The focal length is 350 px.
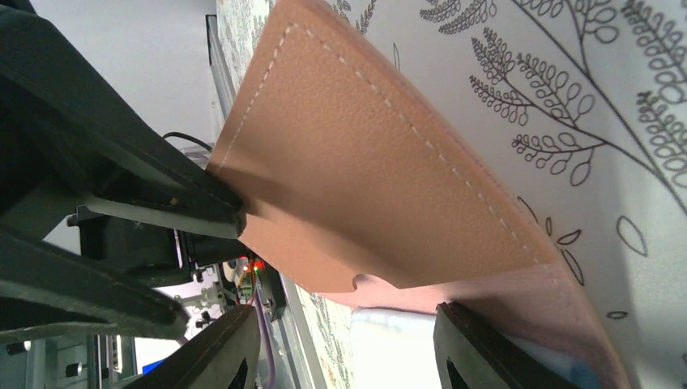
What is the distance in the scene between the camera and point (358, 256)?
3.84 inches

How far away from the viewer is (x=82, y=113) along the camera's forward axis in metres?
0.086

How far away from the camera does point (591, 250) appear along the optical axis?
0.061 meters

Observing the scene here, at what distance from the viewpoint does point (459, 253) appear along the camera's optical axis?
0.232 ft

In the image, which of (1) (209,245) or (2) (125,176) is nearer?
(2) (125,176)

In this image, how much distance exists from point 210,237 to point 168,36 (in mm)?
329

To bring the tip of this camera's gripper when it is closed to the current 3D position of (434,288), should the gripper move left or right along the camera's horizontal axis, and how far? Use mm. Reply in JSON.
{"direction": "right", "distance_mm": 21}

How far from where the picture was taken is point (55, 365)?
3846 millimetres

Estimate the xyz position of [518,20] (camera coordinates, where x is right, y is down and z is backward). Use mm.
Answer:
(33, -34, -66)

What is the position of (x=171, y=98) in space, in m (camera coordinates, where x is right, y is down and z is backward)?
(-0.290, -0.165, -0.576)

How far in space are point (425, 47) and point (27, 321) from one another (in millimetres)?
126

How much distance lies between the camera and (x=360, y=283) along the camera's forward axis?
0.115 m

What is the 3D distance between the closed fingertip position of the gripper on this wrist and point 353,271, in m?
0.017

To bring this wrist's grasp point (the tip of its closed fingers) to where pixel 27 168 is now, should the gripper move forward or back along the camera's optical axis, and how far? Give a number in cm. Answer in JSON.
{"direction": "forward", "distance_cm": 2.0}

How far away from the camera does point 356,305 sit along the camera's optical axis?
5.65 inches

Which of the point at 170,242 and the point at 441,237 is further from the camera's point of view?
the point at 170,242

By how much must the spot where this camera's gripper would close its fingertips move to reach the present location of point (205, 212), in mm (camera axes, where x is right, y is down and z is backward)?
(-42, -30, -5)

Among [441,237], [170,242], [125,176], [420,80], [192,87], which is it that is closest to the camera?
[441,237]

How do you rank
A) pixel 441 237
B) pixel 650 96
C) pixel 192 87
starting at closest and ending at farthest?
pixel 650 96, pixel 441 237, pixel 192 87

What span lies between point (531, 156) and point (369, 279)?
6.0cm

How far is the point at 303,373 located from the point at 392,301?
0.226 m

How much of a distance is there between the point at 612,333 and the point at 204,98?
64.4 centimetres

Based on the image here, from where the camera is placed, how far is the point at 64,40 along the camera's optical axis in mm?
92

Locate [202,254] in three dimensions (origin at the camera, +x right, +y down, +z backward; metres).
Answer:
(-0.137, 0.054, -0.332)

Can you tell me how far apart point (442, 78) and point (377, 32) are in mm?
35

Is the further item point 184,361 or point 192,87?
point 192,87

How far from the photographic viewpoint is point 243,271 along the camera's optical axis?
0.397m
